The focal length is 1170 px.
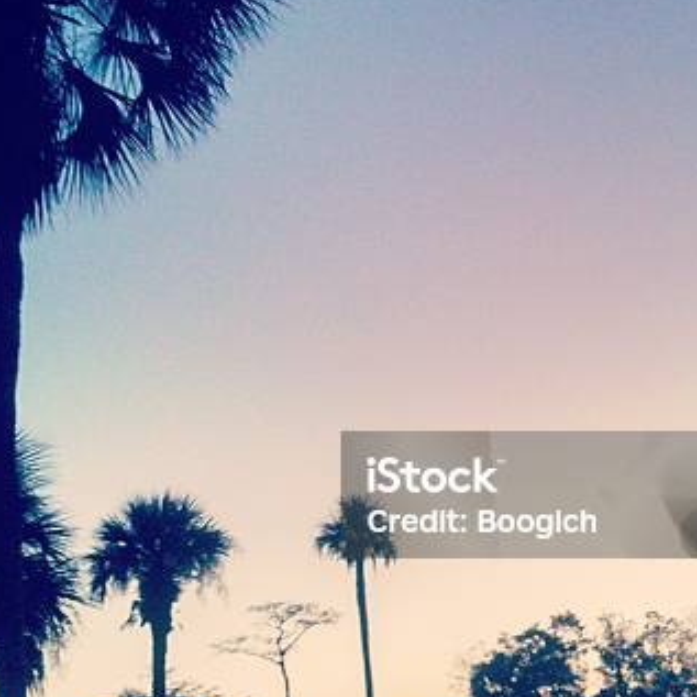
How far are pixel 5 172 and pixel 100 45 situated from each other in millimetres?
1757

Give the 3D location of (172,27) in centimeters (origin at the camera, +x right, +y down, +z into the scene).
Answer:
(-163, -299, 1065)

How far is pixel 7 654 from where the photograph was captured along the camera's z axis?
9.21 m

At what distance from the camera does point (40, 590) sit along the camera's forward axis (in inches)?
537

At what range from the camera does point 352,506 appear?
50213 millimetres

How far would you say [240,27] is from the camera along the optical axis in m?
10.8

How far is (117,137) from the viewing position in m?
10.8

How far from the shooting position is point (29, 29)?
9910mm

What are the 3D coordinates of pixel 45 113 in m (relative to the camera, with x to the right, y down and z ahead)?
(-2.73, -2.12, 10.23)

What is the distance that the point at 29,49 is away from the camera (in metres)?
9.95

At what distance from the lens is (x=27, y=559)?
45.2 feet

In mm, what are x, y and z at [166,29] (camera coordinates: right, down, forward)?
(-1696, -2975, 10665)

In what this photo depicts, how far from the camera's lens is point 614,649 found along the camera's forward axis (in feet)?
267

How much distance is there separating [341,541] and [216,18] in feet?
135
